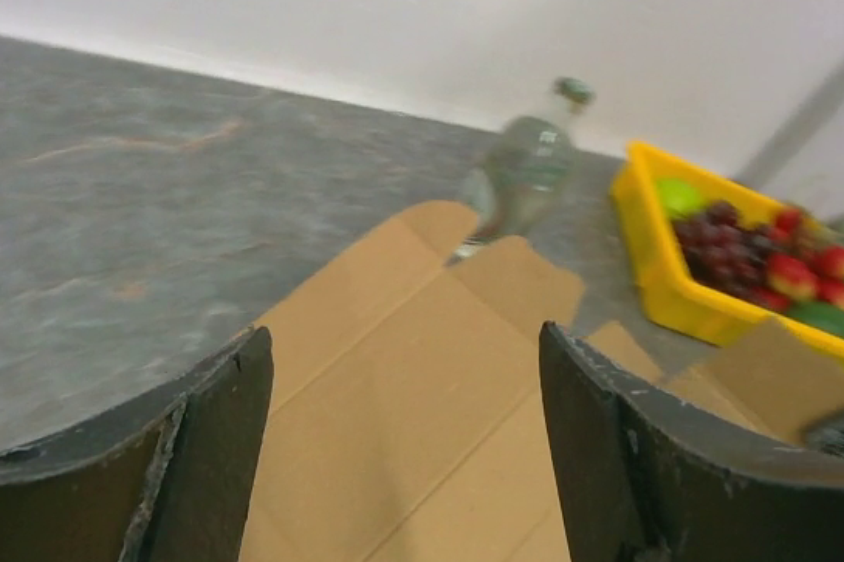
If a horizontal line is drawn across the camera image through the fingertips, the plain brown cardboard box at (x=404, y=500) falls below it.
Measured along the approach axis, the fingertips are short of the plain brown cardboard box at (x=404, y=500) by 24mm.
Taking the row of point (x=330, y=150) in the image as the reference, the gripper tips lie below it.
